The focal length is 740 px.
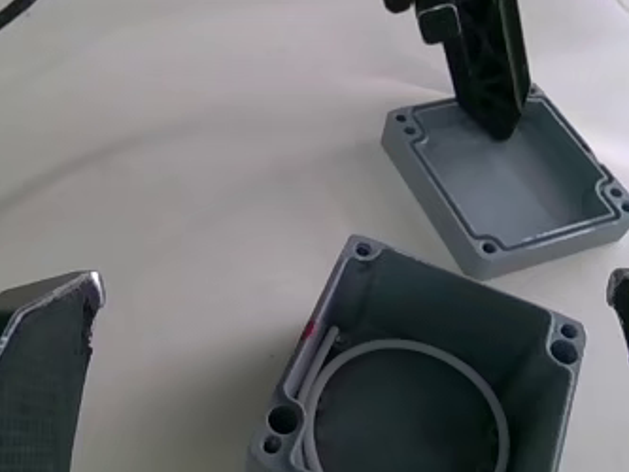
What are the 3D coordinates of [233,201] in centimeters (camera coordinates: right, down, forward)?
(-3.0, -1.3, 27.2)

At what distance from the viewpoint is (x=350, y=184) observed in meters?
0.286

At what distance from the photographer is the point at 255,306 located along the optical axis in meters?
0.242

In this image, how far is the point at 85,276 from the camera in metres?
0.096

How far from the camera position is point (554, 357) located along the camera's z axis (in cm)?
19.9

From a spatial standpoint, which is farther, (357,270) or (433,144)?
(433,144)

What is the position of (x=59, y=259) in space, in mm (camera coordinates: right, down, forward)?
(-86, 8, 244)

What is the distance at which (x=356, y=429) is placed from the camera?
0.698 feet

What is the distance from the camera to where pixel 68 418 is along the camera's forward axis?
8.9 centimetres

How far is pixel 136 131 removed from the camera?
0.284 meters

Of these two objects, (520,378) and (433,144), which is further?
(433,144)

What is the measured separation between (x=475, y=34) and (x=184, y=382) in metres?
0.160

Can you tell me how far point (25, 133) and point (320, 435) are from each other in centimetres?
15.9

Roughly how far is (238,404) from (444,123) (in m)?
0.146

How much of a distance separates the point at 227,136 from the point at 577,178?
0.450ft

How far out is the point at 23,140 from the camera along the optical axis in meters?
0.270

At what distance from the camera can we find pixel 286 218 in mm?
270

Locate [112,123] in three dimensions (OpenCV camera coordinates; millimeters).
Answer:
(-79, -44, 284)

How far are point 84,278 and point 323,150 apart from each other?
0.206 metres

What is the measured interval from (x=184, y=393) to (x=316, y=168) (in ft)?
0.354
